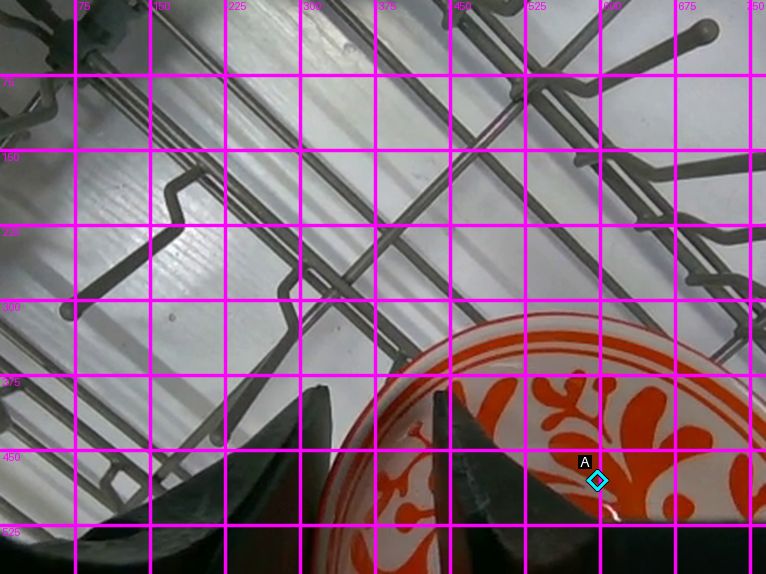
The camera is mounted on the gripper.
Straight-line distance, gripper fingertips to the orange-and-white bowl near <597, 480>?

5.2 centimetres

